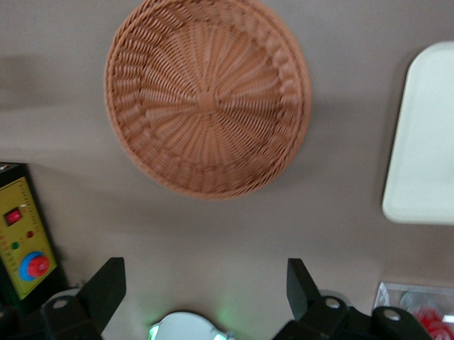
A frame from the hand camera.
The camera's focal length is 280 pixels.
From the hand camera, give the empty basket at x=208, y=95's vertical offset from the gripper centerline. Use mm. up 127 mm
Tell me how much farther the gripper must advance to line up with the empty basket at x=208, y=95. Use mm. 279 mm
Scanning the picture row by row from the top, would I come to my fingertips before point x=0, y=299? yes
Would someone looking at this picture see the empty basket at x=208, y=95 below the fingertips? no
